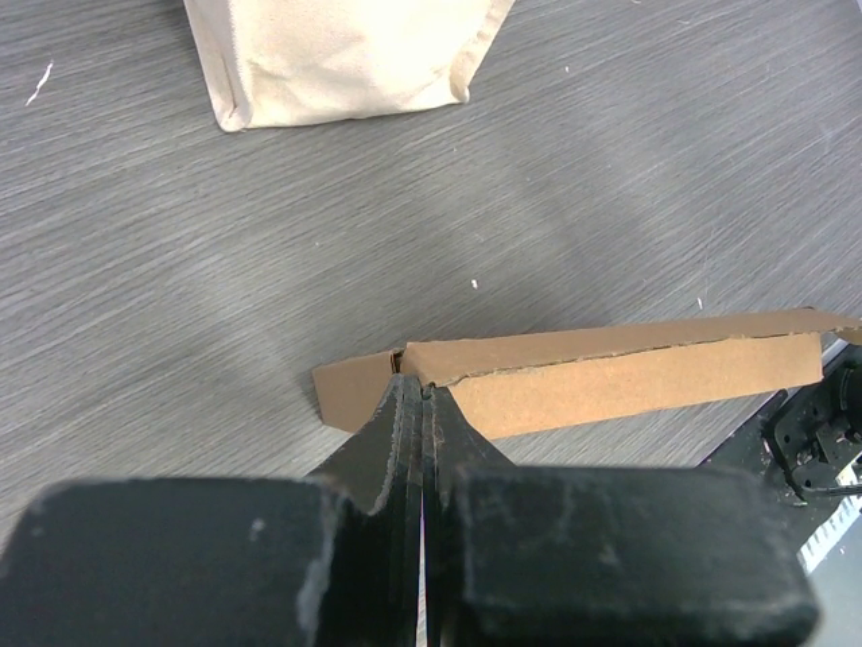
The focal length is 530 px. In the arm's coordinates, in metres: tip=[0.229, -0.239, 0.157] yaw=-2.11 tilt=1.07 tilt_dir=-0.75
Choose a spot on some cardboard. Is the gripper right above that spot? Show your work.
Cardboard: pixel (546, 380)
Going straight down, the gripper lands at: (351, 397)
Error right in the image ≈ 0.045 m
Error up in the image ≈ 0.004 m
Image right, in the arm's axes = (cos(yaw), sin(yaw)) = (cos(-2.11), sin(-2.11)) = (-0.513, -0.858)
Image up, in the arm's axes = (-sin(yaw), cos(yaw)) = (0.858, -0.513)
Move = error right × image right + error up × image up = 0.045 × (-0.513, -0.858) + 0.004 × (0.858, -0.513) = (-0.020, -0.041) m
New position = tip + move = (0.229, -0.239) + (-0.020, -0.041) = (0.209, -0.280) m
Distance to move = √((-0.020)² + (-0.041)²) = 0.046 m
Lined up (within 0.02 m)? 0.046 ≥ 0.02, so no
